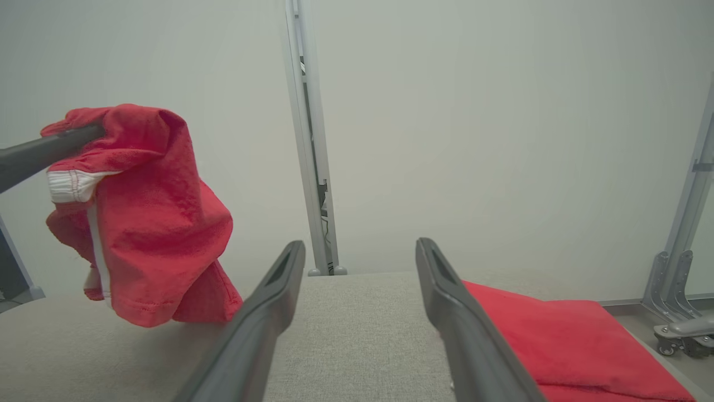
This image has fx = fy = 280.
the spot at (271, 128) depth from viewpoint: 0.687 meters
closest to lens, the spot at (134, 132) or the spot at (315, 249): The spot at (134, 132)
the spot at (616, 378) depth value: 0.231 meters
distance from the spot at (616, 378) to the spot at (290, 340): 0.326 meters
